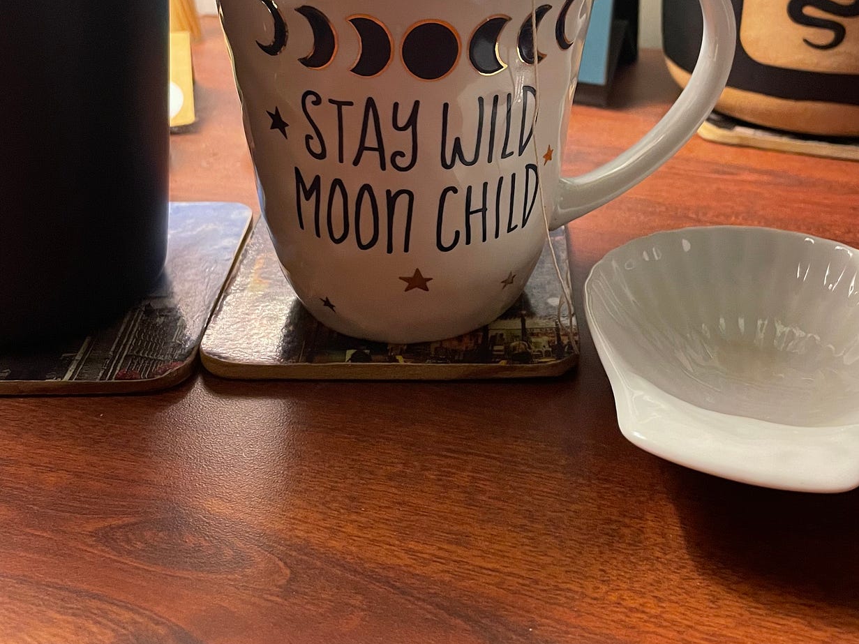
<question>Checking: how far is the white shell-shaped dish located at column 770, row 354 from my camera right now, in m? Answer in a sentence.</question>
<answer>The white shell-shaped dish located at column 770, row 354 lies at roughly 0.354 m from the camera.</answer>
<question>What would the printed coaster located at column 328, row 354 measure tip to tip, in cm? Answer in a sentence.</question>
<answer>End to end, the printed coaster located at column 328, row 354 spans about 9.0 cm.</answer>
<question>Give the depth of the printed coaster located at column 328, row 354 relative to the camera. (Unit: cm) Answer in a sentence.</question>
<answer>Seen from the camera, the printed coaster located at column 328, row 354 lies at a depth of 34.7 cm.</answer>
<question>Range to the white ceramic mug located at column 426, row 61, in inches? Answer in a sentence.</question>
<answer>From the viewpoint of this photo, the white ceramic mug located at column 426, row 61 is 12.5 in away.</answer>
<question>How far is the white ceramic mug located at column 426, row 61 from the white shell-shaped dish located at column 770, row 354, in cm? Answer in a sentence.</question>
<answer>The white shell-shaped dish located at column 770, row 354 lies at a distance from the white ceramic mug located at column 426, row 61 of about 11.4 cm.</answer>
